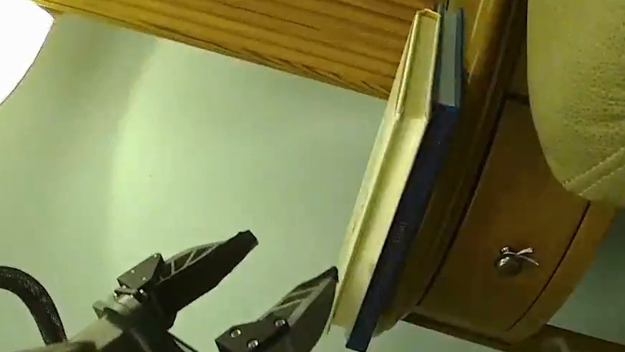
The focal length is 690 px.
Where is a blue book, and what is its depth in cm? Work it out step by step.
Pixel: (451, 56)
Opposite edges: (366, 349), (464, 19)
Size in the image = √((464 − 366)² + (349 − 19)²) = 344 px
Actual size ≈ 23.1 cm
Depth = focal length × actual size / size in the image = 690 × 23.1 / 344 = 46.3 cm
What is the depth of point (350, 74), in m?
0.653
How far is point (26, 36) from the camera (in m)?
0.893
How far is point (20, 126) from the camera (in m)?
1.007
